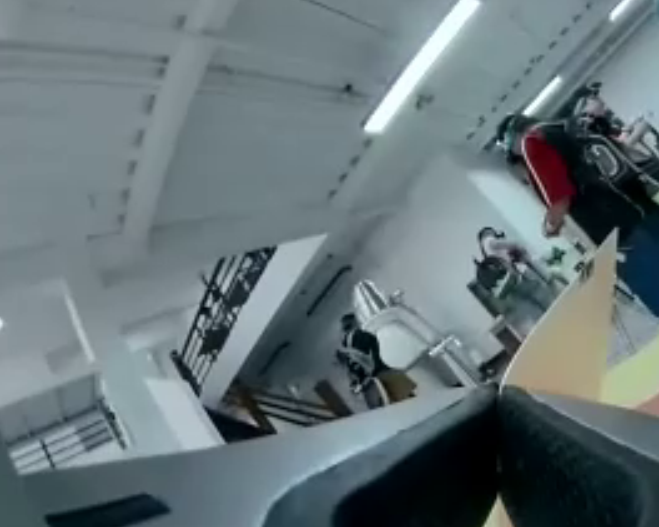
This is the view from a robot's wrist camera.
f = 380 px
A string stretched from the spot at pixel (295, 191) to the spot at pixel (400, 23) would measure 1.81 metres.
A string stretched from the spot at pixel (510, 193) to the spot at pixel (355, 63) would measure 3.00 metres.
A string stretched from the spot at pixel (245, 161) to the spot at pixel (435, 228) would measure 2.63 metres.
In camera coordinates, the spot at pixel (170, 133) has a depth of 2.14 metres.
The depth of the spot at pixel (435, 228) minus the depth of the spot at pixel (355, 63) comes out to 2.09 metres.
The range offset of the spot at pixel (510, 193) beyond the spot at pixel (295, 191) is 0.84 metres.
The spot at pixel (400, 23) sits 2.43 metres from the camera.
